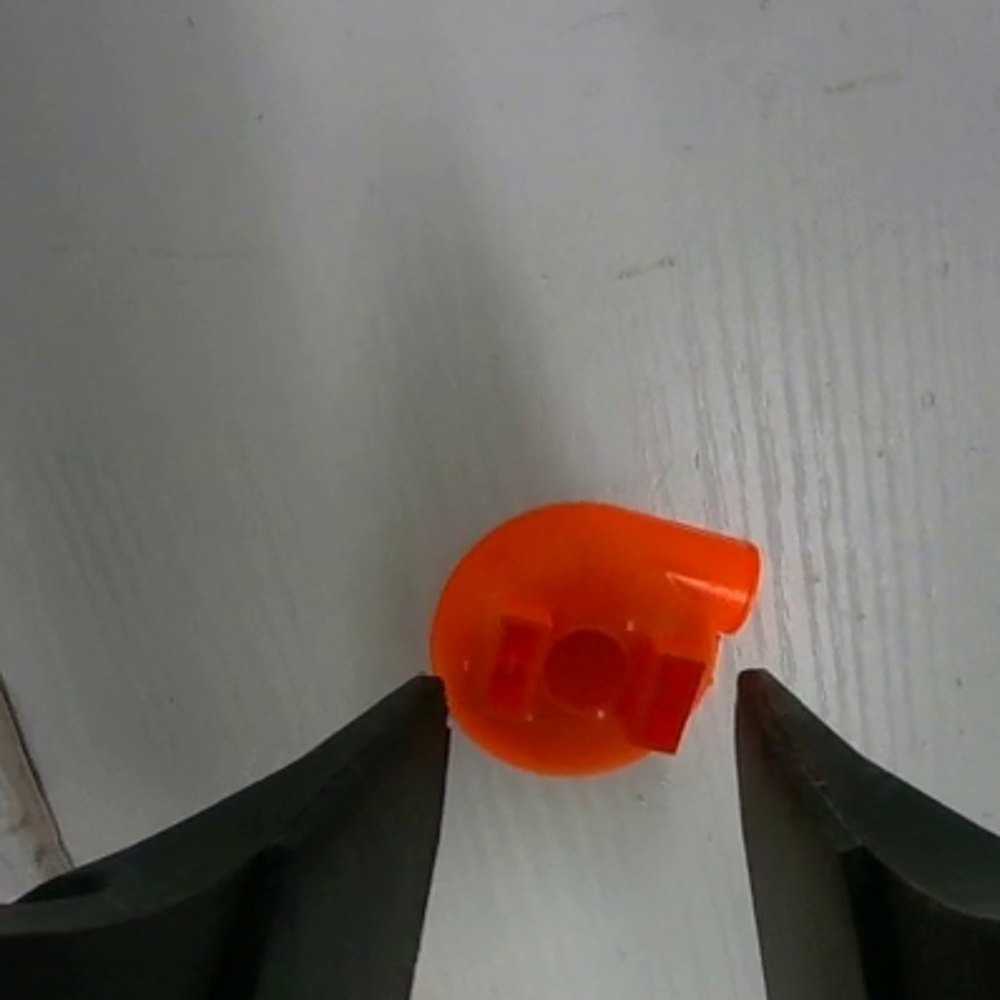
Tell me if the small orange lego @ (x=579, y=624) would slide into a 10 centimeters opening without touching the sides.
=> Yes
Find the distance between the small orange lego @ (x=579, y=624) and the camera. (in cm)
=> 14.6 centimeters
